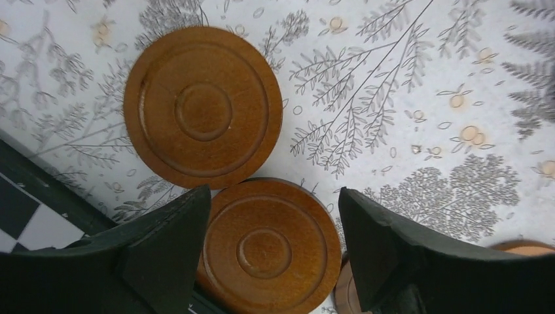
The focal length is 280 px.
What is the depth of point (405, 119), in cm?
19.2
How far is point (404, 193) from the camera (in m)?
0.200
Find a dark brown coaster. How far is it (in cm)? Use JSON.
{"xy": [203, 109], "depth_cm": 19.2}
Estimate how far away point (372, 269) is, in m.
0.100
